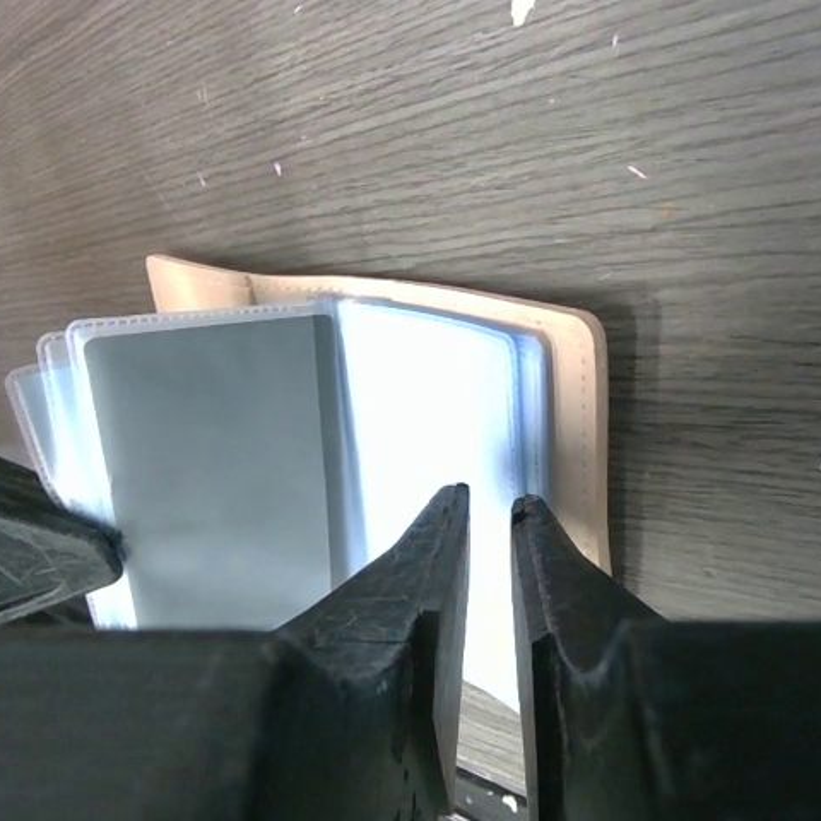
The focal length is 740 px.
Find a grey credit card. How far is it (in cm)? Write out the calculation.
Position in the image: (216, 394)
Opposite edges: (110, 489), (340, 466)
Size in the image = √((340 - 110)² + (489 - 466)²) = 231 px
Real size ≈ 5.1 cm
Distance = focal length × real size / size in the image = 740 × 5.1 / 231 = 16.3 cm
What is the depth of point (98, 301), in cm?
26.4
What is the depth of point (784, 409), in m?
0.125
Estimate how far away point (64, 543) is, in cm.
16.1
